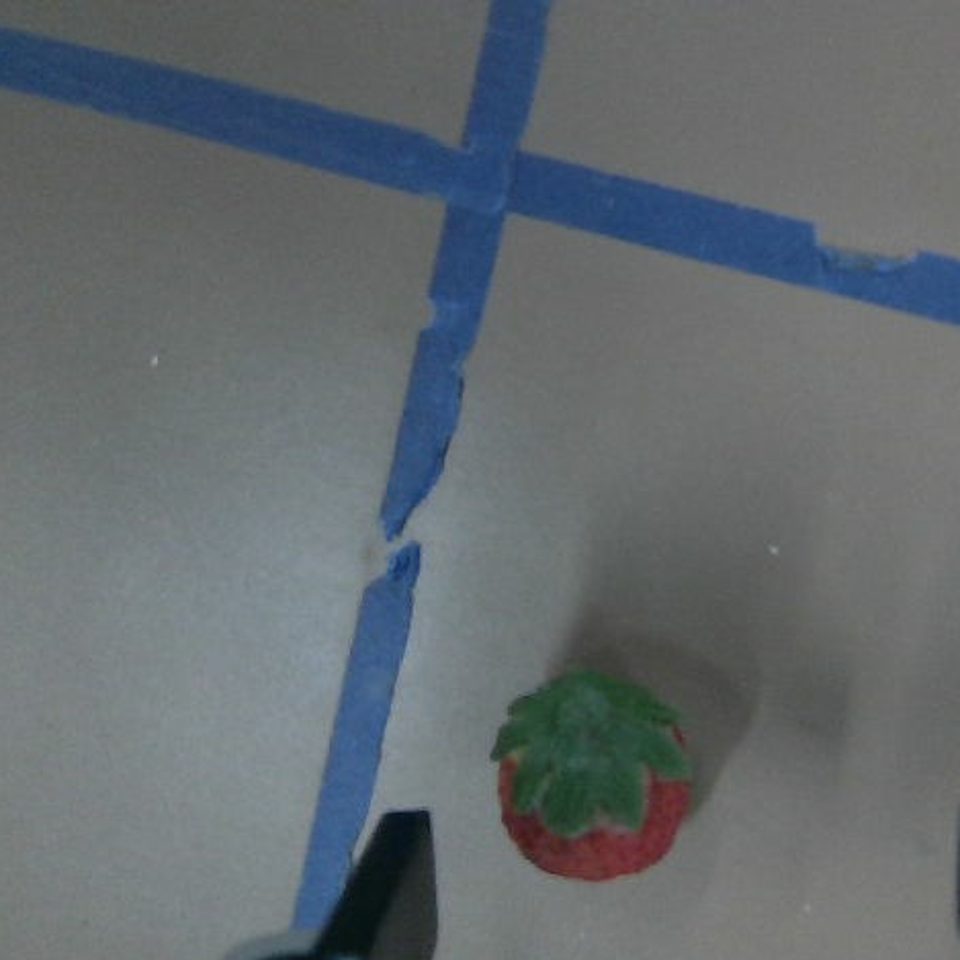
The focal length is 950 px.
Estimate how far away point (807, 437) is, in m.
0.157
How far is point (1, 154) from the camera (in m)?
0.165
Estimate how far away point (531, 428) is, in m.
0.162
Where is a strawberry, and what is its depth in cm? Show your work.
Location: (590, 758)
Opposite edges: (575, 669), (610, 877)
Span in pixels = sqrt((610 - 575)**2 + (877 - 669)**2) = 211 px
True span ~ 3.2 cm
Distance from the camera = focal length * true span / span in pixels = 950 * 3.2 / 211 = 14.4 cm
